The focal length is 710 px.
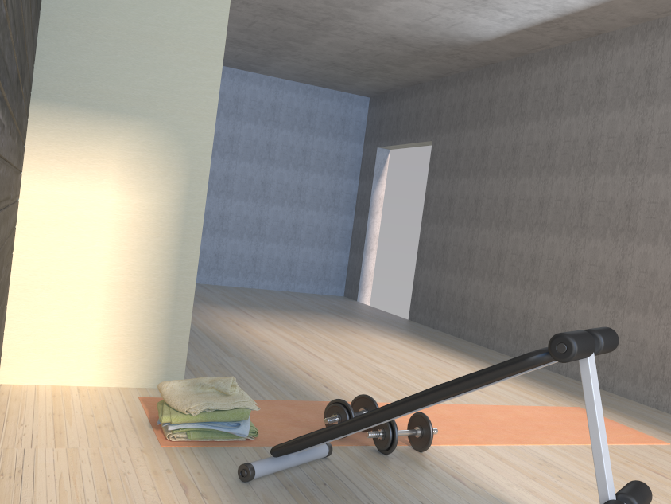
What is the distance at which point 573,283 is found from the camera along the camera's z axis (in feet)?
18.6

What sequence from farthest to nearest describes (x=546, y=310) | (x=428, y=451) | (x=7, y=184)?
(x=546, y=310)
(x=428, y=451)
(x=7, y=184)

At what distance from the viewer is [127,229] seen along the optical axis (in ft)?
11.7

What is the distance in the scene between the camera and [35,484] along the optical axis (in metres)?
2.30

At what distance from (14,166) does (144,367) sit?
1506 millimetres

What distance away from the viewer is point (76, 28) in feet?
11.1

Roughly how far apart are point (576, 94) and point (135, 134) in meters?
3.88

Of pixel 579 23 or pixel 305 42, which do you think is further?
pixel 305 42

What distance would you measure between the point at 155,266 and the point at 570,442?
7.64 feet

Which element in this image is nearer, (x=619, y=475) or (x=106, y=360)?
(x=619, y=475)

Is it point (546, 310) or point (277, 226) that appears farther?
point (277, 226)

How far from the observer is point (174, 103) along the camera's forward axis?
3.59m

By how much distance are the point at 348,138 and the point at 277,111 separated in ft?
3.49

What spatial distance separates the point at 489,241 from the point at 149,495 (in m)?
5.01

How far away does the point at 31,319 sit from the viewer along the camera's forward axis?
3.42 meters

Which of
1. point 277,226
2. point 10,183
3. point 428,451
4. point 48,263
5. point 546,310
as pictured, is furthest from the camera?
point 277,226

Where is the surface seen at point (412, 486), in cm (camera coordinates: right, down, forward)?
(30, 90, 272)

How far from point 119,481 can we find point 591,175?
4.46 meters

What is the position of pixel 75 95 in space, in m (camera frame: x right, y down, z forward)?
(-1.25, -0.75, 3.41)

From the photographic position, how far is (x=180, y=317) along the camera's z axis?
369 centimetres

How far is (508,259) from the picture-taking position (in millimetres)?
6478

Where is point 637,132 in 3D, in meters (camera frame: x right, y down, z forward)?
(2.24, -0.89, 5.22)

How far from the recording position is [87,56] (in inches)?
134
